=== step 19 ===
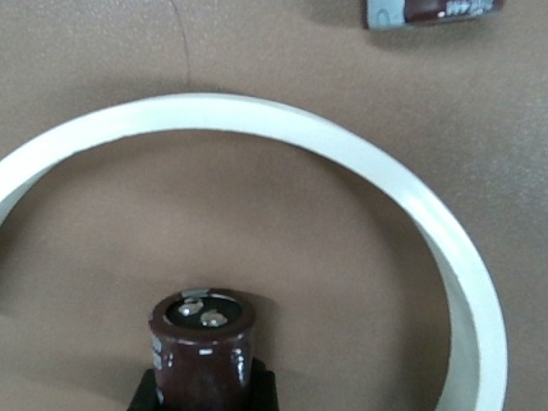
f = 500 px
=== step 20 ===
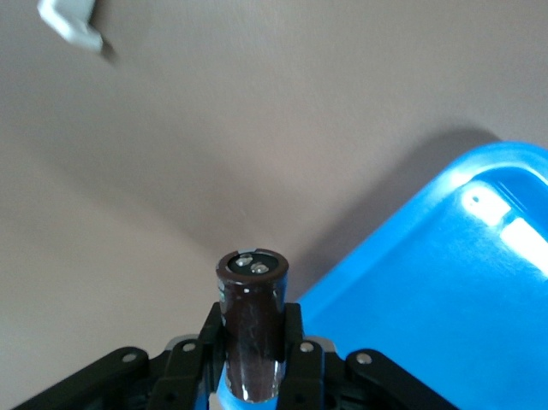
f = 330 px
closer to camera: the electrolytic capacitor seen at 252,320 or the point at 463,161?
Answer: electrolytic capacitor seen at 252,320
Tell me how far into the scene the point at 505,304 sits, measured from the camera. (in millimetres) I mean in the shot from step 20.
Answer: 215
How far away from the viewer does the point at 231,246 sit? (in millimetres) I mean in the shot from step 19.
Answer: 144
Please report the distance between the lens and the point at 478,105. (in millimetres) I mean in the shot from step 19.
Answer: 135
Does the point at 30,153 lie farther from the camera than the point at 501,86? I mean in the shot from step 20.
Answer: yes
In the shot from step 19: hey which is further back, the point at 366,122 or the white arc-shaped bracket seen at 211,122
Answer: point at 366,122
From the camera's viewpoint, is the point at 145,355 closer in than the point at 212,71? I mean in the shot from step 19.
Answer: no
